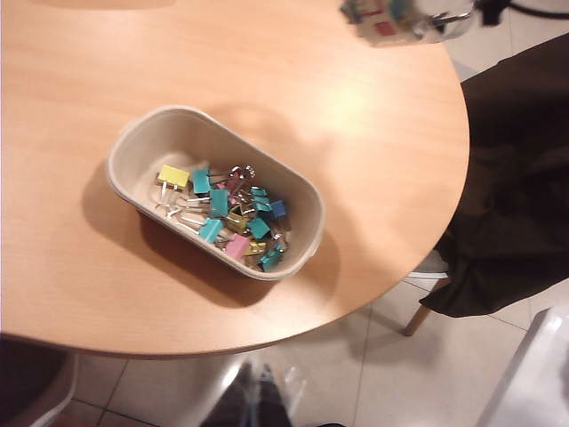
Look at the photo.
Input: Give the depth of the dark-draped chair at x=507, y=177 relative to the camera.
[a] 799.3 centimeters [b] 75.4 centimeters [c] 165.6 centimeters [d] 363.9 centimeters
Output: [b]
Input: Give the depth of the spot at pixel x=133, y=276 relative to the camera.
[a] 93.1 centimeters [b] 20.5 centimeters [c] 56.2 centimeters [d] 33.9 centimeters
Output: [d]
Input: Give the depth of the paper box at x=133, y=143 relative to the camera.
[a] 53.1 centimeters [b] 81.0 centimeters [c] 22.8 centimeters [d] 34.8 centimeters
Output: [d]
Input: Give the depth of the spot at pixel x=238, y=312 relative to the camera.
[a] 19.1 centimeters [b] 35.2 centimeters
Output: [b]
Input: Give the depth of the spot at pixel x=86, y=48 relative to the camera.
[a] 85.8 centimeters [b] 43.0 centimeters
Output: [b]
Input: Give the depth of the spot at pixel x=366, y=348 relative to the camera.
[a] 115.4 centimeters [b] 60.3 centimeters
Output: [a]
